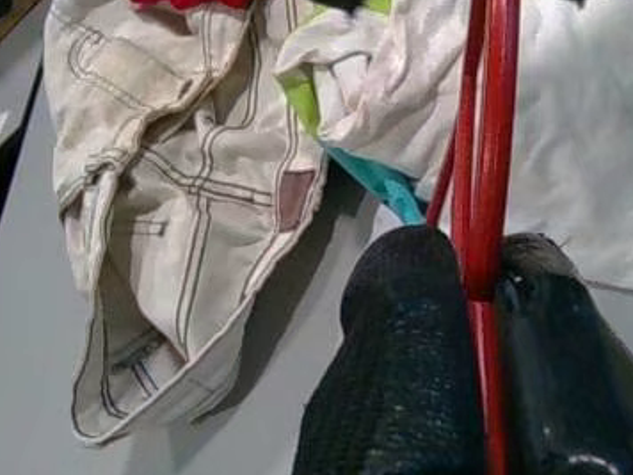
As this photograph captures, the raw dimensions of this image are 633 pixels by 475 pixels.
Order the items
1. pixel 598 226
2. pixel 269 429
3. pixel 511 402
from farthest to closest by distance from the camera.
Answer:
pixel 269 429 → pixel 598 226 → pixel 511 402

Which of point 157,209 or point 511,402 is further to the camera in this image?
point 157,209

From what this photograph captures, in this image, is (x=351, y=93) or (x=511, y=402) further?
(x=351, y=93)

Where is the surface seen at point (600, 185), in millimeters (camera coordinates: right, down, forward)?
(120, -21, 294)

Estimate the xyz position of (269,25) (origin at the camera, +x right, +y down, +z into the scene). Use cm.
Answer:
(-3.1, -13.9, 47.7)

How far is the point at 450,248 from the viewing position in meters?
0.088

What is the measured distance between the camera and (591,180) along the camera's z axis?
29.7 cm

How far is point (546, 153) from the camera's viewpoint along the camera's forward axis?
0.311 metres

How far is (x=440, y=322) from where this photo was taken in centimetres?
6.9

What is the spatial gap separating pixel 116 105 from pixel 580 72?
0.332 meters

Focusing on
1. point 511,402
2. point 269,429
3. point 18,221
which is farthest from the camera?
point 18,221

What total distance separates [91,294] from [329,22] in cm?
20.8

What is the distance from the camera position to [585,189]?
29.8 centimetres

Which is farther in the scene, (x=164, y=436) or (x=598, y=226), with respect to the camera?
(x=164, y=436)

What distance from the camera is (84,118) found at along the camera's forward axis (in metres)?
0.525

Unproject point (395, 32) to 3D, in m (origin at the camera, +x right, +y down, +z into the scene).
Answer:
(0.040, -0.102, 0.358)

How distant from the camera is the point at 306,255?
0.438 m

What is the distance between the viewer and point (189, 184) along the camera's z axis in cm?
45.8

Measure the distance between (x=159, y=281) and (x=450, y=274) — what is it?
0.368 meters

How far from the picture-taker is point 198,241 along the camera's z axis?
433mm

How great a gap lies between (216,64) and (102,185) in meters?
0.107

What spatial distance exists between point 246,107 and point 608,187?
25.8 centimetres

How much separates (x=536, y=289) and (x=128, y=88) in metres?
0.487
